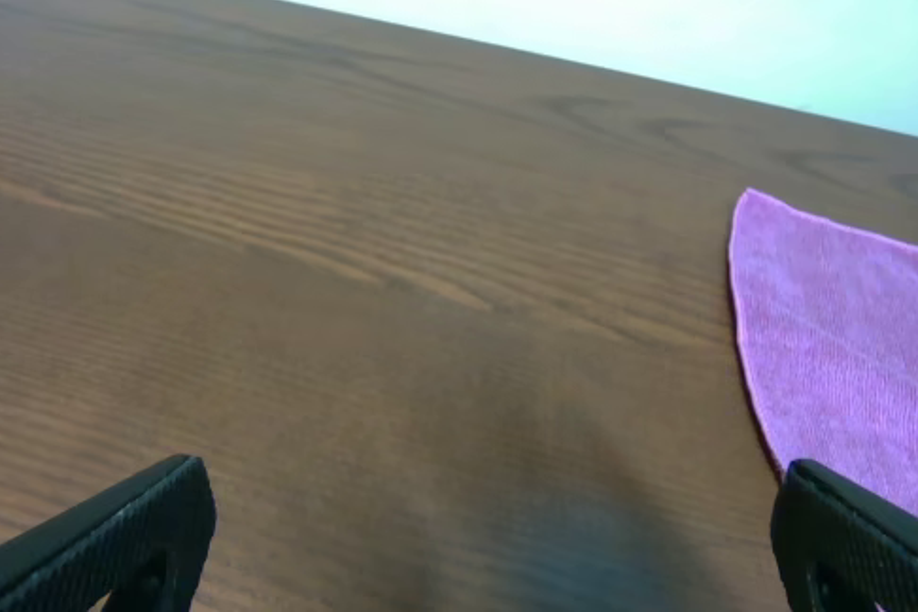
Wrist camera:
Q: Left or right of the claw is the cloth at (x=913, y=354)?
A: right
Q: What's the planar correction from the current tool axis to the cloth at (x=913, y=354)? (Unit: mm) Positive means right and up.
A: [242, -121]
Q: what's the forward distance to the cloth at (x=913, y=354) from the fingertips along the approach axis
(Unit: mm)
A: 220
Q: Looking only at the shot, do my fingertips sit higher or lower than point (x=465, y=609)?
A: higher
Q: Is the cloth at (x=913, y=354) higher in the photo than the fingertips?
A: yes
